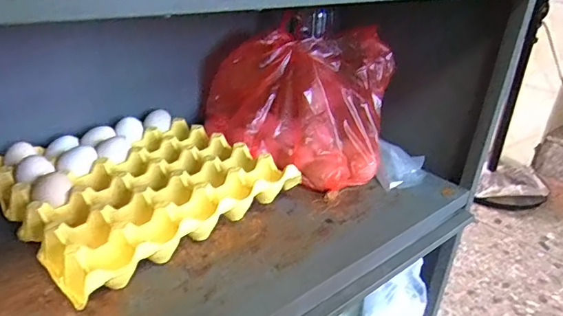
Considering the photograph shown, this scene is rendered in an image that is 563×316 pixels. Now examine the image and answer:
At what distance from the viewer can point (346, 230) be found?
58.0 cm

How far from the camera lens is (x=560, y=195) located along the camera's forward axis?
4.846ft

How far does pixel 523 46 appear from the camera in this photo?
1.283 metres

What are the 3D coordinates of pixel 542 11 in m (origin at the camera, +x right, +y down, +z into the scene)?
(0.728, -0.411, 1.281)

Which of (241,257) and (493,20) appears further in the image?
(493,20)

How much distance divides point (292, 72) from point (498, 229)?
96.7 cm

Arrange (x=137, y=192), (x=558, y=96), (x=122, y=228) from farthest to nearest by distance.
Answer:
(x=558, y=96) → (x=137, y=192) → (x=122, y=228)

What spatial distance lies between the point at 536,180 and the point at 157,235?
1480mm

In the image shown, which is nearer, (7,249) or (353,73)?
(7,249)

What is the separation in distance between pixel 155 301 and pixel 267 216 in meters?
0.187

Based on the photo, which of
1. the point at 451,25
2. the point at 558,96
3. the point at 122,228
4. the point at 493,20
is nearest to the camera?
the point at 122,228

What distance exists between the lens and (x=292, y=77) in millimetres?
673

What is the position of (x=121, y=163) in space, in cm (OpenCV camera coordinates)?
(-21.2, 0.8, 60.8)

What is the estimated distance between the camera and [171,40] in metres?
0.742

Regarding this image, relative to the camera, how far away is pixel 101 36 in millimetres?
707

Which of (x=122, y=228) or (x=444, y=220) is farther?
(x=444, y=220)

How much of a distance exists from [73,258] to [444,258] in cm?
54.7

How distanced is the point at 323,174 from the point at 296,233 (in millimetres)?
105

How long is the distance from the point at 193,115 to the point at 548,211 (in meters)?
1.182

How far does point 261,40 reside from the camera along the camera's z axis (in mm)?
714

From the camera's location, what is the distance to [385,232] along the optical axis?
594 mm

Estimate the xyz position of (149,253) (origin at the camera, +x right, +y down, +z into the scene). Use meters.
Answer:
(-0.127, 0.092, 0.443)

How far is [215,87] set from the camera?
74.9cm
